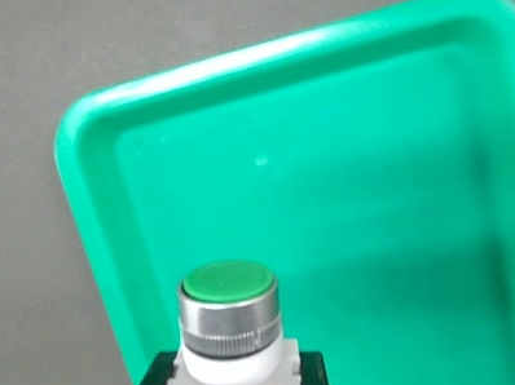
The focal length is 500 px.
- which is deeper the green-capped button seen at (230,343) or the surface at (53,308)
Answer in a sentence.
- Of the green-capped button seen at (230,343) and the surface at (53,308), the one sitting further away is the surface at (53,308).
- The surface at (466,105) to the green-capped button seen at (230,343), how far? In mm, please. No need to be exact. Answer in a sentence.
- The Euclidean distance from the surface at (466,105) to the green-capped button seen at (230,343) measures 214 millimeters.
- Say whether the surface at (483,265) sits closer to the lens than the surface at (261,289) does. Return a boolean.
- False
